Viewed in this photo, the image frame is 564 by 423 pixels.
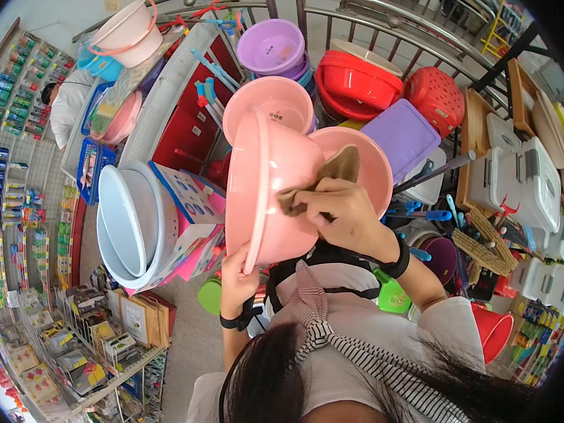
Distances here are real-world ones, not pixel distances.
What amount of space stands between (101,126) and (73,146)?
0.46 metres

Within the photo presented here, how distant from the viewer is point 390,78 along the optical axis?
0.66 metres

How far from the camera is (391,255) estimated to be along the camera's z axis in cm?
26.0

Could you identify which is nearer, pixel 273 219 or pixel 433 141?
pixel 273 219

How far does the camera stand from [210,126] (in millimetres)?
1259

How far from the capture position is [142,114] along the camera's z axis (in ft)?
2.40

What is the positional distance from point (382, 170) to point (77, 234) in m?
2.69

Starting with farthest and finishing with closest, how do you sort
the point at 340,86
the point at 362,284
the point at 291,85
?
the point at 340,86
the point at 291,85
the point at 362,284

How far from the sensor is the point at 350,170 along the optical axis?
1.199 feet

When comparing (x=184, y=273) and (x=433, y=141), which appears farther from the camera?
(x=184, y=273)

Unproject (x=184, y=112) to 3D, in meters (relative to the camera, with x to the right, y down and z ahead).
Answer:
(-0.507, -0.524, 0.971)

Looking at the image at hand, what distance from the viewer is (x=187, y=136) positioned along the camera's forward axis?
109.9 cm

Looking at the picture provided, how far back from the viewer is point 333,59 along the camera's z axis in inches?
27.52

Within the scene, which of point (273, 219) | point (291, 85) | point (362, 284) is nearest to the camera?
point (273, 219)

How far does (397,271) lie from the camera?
0.26 meters

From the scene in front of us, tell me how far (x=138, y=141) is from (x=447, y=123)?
1.42 meters

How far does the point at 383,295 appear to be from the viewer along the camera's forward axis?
1098mm

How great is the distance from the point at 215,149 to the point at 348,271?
4.193 feet

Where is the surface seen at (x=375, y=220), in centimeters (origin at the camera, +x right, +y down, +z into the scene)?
(11.8, 1.2, 25.7)

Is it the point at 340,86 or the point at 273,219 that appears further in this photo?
the point at 340,86

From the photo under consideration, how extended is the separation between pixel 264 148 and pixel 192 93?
98.9 centimetres

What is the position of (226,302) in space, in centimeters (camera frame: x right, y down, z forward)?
(-8.8, 14.9, 32.2)

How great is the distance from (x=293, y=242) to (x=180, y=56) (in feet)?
3.31
